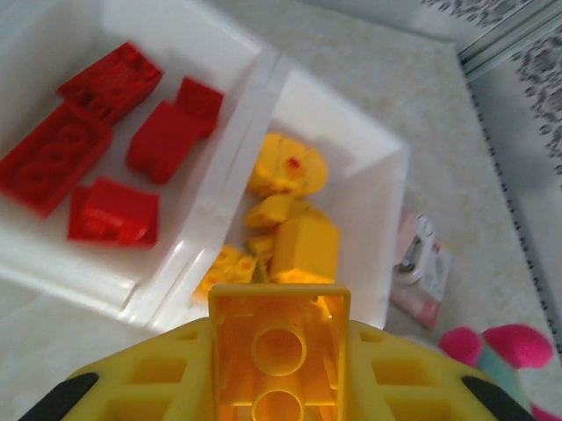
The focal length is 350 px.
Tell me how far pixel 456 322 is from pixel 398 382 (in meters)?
0.336

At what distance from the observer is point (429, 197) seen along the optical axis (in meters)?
0.385

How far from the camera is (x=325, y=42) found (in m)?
0.372

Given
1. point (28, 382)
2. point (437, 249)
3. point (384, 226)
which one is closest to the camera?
point (28, 382)

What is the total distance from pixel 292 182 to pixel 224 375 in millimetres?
200

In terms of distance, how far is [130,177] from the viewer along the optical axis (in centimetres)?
23.2

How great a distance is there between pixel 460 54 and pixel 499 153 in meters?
0.167

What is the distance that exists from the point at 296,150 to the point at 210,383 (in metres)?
0.219

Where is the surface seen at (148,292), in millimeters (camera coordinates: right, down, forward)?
(-65, 41, 177)

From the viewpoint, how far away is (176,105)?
23.8cm

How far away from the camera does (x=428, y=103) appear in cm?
43.4

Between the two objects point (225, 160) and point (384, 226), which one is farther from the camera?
point (384, 226)

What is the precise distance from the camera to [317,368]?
66mm

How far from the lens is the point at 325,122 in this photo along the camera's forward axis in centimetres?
25.5

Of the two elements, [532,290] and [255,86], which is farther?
[532,290]

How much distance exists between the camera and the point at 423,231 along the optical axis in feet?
1.042

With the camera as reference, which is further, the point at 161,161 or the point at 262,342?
the point at 161,161

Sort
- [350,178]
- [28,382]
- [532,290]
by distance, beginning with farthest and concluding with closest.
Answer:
[532,290]
[350,178]
[28,382]

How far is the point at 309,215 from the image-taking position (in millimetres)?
249

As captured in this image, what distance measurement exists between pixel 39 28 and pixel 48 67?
0.096 feet

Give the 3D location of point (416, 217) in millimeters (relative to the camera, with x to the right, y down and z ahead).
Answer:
(132, 3, 320)

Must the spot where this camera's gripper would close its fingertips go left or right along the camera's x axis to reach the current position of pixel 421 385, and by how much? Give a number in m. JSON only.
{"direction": "right", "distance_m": 0.026}

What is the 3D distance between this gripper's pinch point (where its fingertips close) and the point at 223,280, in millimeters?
112

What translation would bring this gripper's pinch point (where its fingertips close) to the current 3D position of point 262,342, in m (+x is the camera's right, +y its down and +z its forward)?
(-0.004, -0.004, -0.012)

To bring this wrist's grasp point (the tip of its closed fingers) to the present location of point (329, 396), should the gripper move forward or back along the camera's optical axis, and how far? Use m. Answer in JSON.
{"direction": "back", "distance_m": 0.036}

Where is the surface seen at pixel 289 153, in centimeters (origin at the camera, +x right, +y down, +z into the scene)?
(1.1, -4.6, 26.2)

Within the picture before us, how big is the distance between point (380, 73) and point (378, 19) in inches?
3.43
